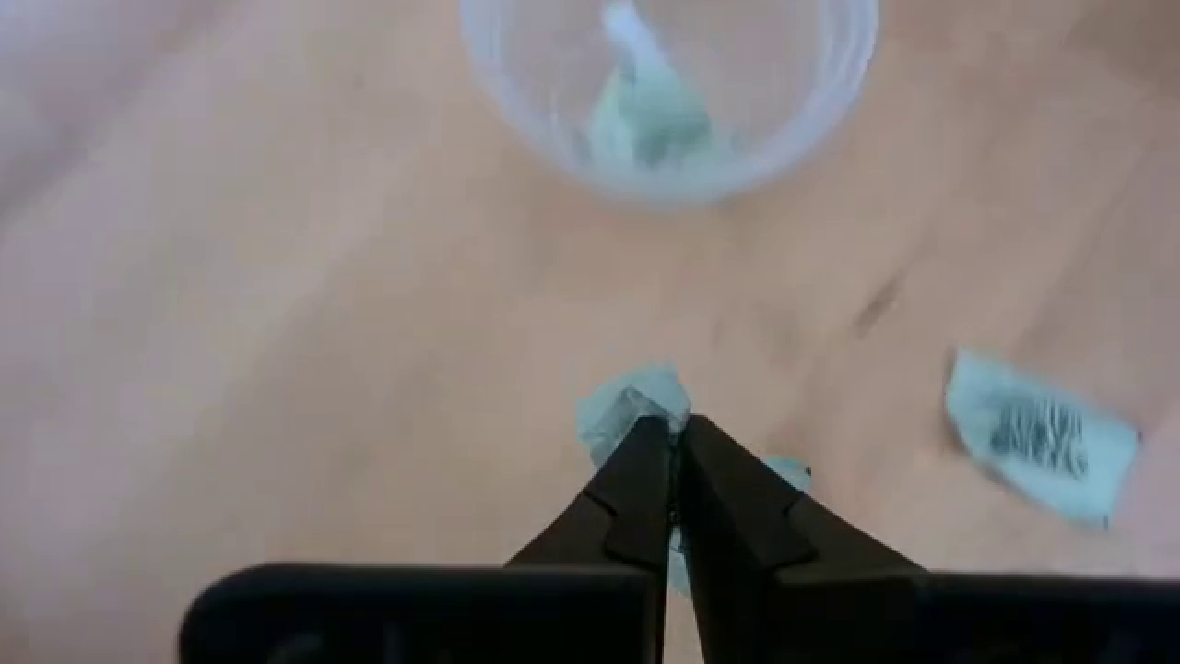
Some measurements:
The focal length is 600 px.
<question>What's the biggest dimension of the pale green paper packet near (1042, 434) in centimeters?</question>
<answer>6.6 cm.</answer>
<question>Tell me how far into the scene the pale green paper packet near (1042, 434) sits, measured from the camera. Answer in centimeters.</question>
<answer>19.8 cm.</answer>
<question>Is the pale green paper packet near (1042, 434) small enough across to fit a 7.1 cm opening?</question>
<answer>Yes.</answer>
